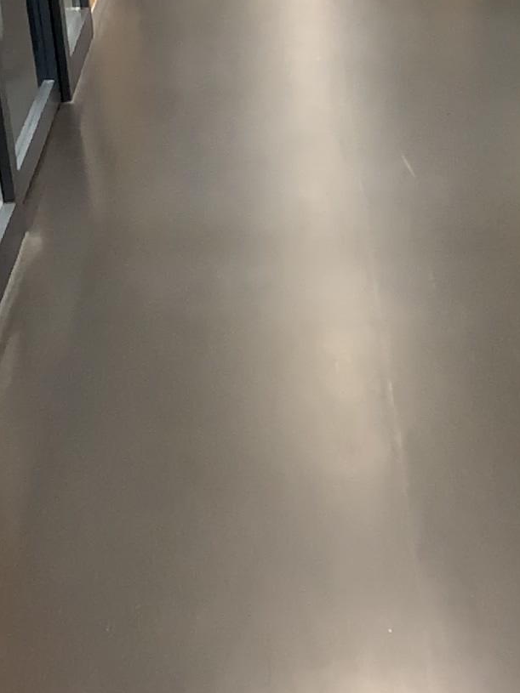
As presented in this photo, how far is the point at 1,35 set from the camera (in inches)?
129

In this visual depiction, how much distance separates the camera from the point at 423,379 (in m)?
2.69

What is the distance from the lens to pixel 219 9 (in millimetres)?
4788

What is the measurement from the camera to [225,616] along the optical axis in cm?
214

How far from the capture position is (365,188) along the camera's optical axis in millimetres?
3486

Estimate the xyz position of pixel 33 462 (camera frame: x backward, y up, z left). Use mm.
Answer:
(-2519, -209, 411)

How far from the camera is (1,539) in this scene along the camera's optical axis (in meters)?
2.34

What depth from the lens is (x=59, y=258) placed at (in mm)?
3212

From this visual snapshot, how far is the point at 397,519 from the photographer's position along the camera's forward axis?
7.59 ft

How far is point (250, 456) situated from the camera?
250 cm

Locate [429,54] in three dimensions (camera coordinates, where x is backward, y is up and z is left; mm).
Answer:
(-4338, 953, -551)

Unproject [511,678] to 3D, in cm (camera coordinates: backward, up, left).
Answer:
(-198, -48, -36)
